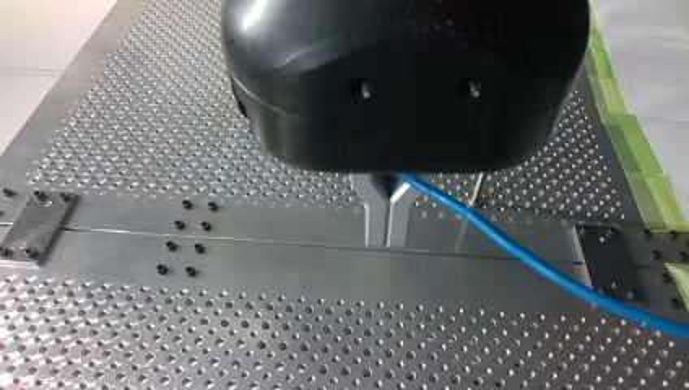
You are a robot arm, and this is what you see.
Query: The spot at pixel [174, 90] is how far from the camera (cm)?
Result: I'd estimate 71.9cm.
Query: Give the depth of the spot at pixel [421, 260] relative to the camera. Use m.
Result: That's 0.533m.
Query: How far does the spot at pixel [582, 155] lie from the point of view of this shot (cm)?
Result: It's about 64.7cm away.
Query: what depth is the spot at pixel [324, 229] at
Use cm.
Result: Somewhere near 55.8cm.
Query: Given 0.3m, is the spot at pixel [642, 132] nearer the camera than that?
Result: No.
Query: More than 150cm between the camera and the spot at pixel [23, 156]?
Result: No.
